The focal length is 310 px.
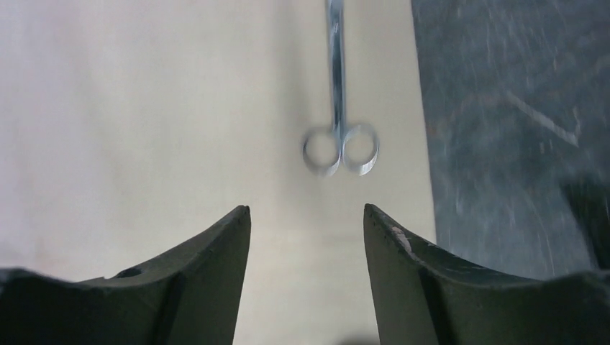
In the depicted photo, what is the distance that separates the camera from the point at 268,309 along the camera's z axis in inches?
9.57

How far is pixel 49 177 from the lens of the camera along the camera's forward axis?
0.219 m

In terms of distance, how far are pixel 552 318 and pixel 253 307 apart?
0.766ft

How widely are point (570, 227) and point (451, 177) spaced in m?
0.110

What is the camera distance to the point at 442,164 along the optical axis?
233mm

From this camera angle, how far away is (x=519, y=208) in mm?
242

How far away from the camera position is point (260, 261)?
0.776 feet

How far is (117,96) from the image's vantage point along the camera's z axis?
0.695 feet

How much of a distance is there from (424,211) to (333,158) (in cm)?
8.0

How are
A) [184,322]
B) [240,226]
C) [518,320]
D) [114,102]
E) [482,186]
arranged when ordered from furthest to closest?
[482,186]
[114,102]
[240,226]
[184,322]
[518,320]

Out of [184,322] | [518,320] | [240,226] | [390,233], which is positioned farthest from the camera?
[240,226]

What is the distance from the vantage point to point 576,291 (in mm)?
35

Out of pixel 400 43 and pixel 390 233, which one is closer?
pixel 390 233

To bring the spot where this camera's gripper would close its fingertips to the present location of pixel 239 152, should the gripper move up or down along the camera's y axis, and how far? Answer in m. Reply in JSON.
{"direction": "up", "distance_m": 0.034}

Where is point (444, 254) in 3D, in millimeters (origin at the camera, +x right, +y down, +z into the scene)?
(38, 23, 88)

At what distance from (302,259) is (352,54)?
0.153 meters

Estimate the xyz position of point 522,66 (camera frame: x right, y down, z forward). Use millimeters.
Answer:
(155, -78, 224)

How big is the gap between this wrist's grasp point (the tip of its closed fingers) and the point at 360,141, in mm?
94

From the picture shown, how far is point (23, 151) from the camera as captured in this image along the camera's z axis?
0.215 metres

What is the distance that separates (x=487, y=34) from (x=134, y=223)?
0.947 ft

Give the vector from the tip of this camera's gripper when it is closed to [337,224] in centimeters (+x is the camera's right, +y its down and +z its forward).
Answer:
(2.3, 2.0, 8.5)

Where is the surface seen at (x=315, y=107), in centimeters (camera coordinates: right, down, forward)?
(0.4, -4.7, 21.9)

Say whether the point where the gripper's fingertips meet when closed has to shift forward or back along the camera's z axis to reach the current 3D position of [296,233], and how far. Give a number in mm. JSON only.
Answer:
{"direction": "forward", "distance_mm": 85}

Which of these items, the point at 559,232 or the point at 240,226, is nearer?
the point at 240,226

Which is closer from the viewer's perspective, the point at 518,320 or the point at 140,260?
the point at 518,320

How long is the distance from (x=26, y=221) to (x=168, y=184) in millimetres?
107

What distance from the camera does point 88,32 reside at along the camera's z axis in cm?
20.4
